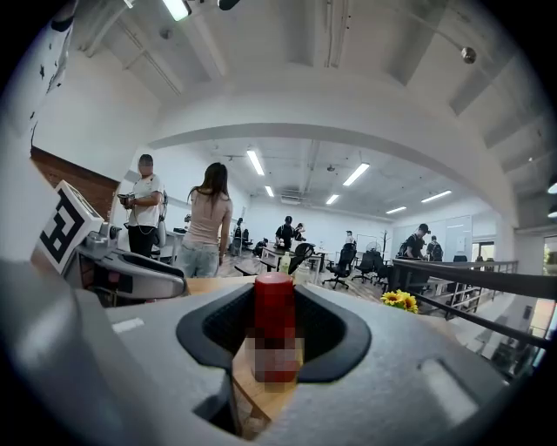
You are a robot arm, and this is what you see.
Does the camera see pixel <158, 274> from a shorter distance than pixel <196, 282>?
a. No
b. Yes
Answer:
b
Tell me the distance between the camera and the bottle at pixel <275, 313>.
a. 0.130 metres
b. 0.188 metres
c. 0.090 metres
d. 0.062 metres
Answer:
c
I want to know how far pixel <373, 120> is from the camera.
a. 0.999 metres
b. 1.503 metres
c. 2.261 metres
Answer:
a
